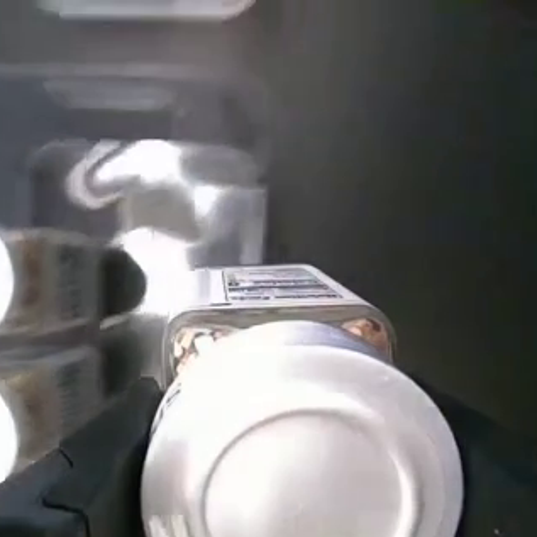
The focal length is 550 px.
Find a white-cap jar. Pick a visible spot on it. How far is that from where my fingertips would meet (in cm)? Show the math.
Where the fingertips would meet: pixel (277, 406), depth ≈ 11.0 cm
White-cap jar: pixel (302, 473), depth ≈ 7.5 cm
Ahead = object depth − fingertip depth = 7.5 − 11.0 = -3.5 cm
Right of the fingertips ≈ 0.0 cm
Down from the fingertips ≈ 0.3 cm
Straight-line distance = √(ahead² + right² + down²) = √((-3.5)² + 0.0² + 0.3²) = 3.5 cm
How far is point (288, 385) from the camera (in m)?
0.074
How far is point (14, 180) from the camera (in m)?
0.295
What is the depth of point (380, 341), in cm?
9.6
